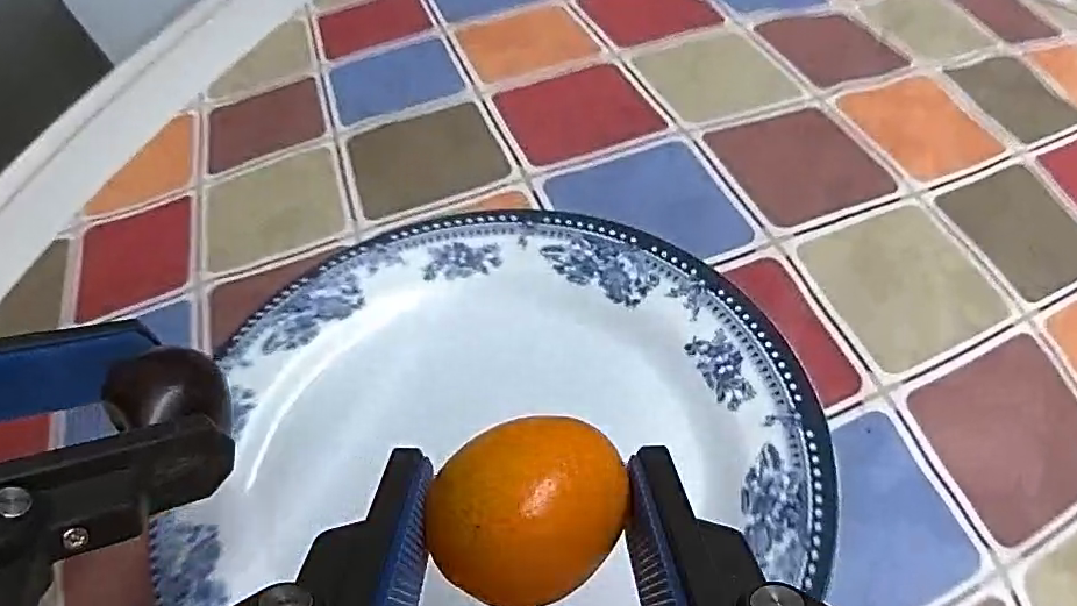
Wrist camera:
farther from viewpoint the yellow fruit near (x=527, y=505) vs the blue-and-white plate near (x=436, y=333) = the blue-and-white plate
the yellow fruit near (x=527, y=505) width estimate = 3.4 cm
